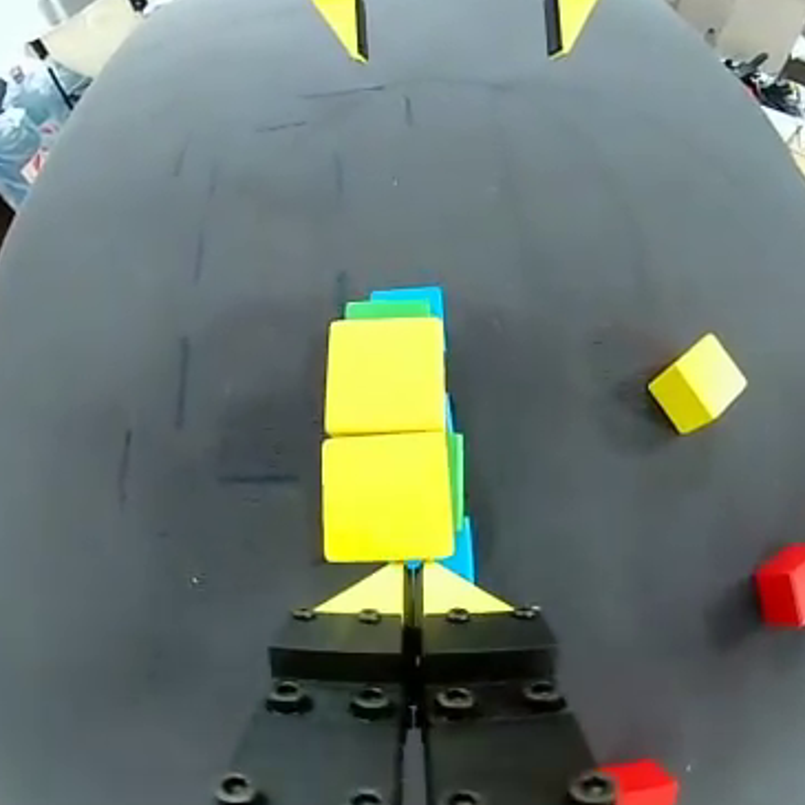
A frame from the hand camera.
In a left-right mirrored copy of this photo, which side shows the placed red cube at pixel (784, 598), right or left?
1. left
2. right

1

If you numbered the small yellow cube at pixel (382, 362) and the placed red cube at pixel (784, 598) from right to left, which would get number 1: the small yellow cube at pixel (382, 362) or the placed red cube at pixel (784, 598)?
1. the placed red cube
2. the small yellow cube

1

